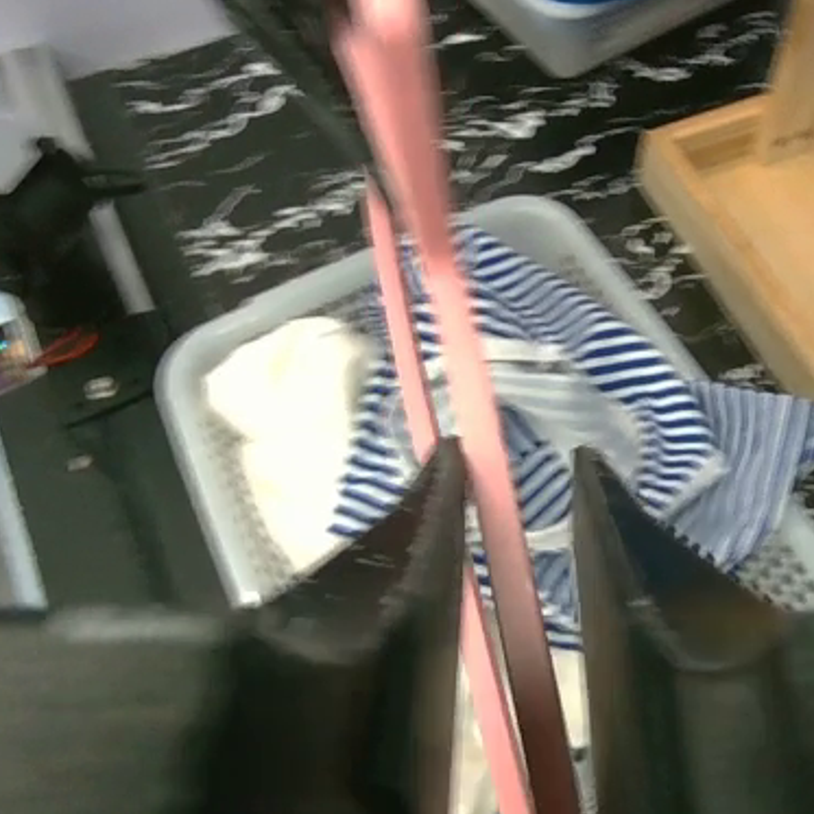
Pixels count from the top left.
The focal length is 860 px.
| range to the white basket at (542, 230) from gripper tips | 41 cm. |
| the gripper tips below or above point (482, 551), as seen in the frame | Above. |
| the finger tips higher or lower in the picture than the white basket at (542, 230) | Lower. |
